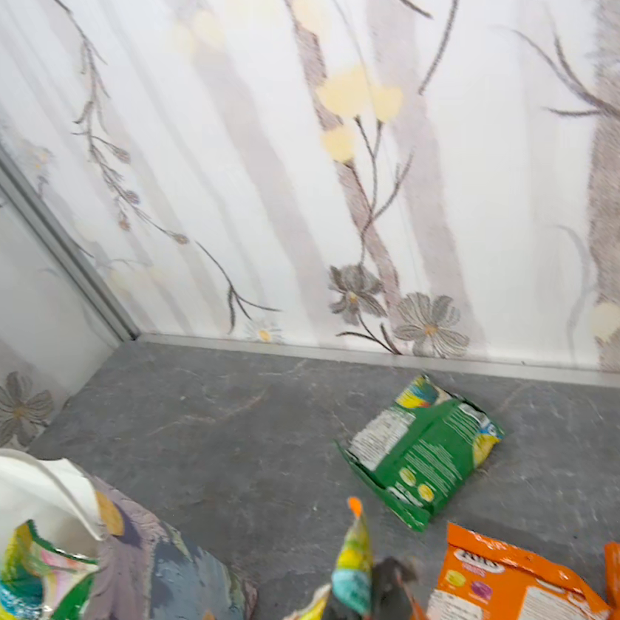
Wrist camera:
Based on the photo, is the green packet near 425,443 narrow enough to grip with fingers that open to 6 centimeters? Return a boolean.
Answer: False
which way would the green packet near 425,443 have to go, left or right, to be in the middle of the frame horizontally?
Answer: Left.
